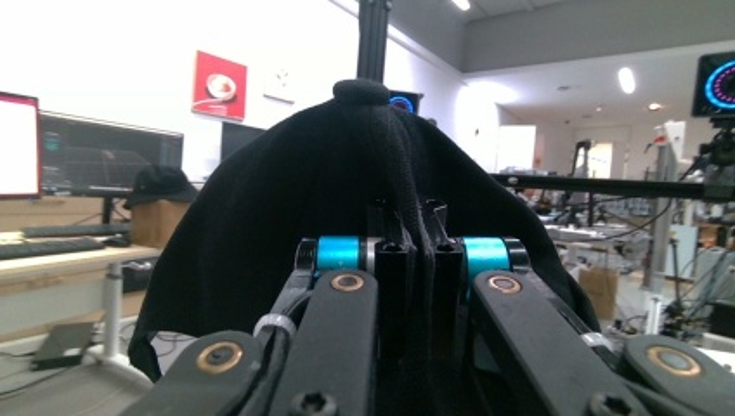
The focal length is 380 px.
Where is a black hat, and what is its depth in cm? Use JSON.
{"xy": [162, 181], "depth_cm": 148.0}
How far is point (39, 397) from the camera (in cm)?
152.7
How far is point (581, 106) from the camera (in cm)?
549.7
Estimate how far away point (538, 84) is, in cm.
567.1
